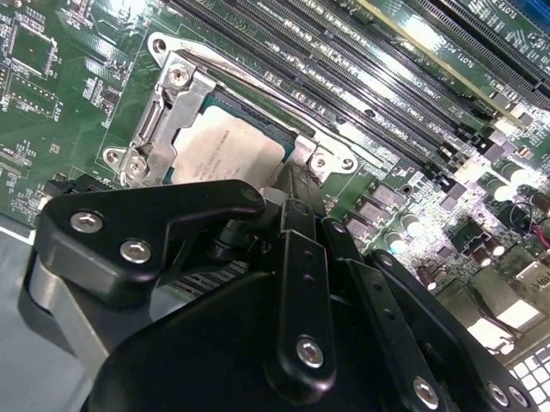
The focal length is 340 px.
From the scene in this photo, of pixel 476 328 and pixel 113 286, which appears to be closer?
pixel 113 286

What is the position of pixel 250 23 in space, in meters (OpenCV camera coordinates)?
(-0.009, -0.070, 0.131)

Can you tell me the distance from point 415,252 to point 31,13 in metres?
0.205

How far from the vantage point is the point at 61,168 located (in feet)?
0.541

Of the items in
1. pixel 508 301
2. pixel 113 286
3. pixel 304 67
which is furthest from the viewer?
pixel 508 301

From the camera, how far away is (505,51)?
0.411 feet

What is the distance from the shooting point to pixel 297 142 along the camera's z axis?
14.8 cm

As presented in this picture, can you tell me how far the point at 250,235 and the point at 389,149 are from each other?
82mm

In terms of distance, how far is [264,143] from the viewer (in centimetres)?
14.8

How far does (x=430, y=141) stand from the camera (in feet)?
0.489

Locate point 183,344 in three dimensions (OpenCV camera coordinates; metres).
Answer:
(-0.016, 0.025, 0.061)

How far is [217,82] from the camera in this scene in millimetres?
139

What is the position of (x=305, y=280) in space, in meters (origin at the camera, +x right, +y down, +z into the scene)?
(0.008, 0.019, 0.084)

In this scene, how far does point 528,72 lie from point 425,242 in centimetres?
8.7

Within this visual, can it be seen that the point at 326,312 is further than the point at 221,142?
No

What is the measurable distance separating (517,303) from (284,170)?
4.93 inches

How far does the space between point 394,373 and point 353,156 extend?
0.105 m

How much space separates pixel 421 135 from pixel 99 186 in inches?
6.01

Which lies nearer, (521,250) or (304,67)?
(304,67)

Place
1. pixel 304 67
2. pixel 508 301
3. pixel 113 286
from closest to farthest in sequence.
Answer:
pixel 113 286, pixel 304 67, pixel 508 301

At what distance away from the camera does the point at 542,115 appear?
0.476 feet

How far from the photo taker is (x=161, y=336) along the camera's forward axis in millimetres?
60

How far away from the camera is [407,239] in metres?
0.176
